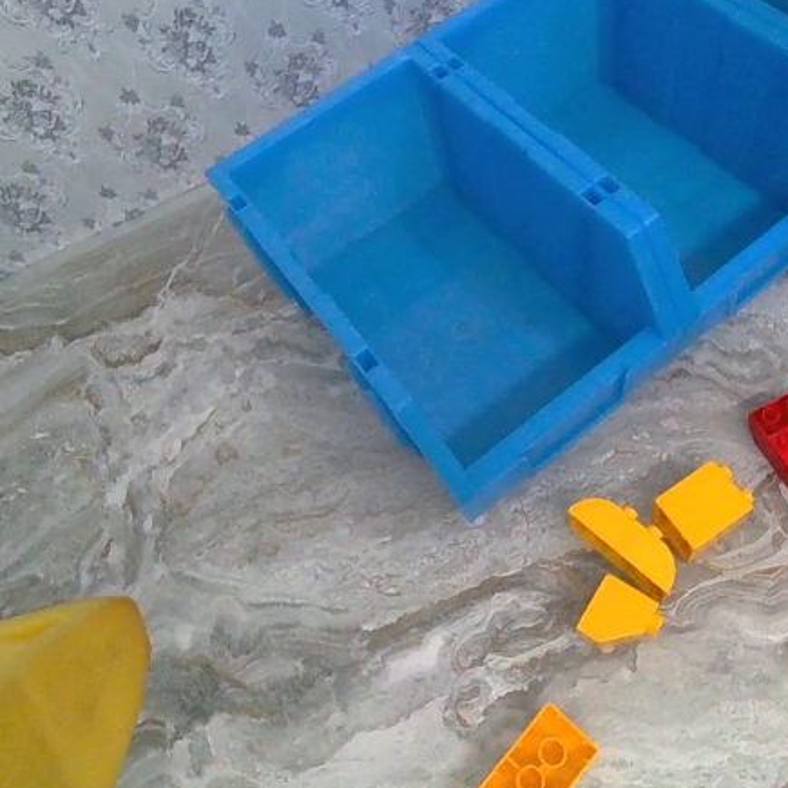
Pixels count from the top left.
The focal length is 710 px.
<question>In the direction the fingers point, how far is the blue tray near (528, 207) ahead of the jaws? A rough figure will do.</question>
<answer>About 355 millimeters</answer>
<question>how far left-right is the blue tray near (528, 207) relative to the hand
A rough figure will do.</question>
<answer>Right by 19 millimeters</answer>
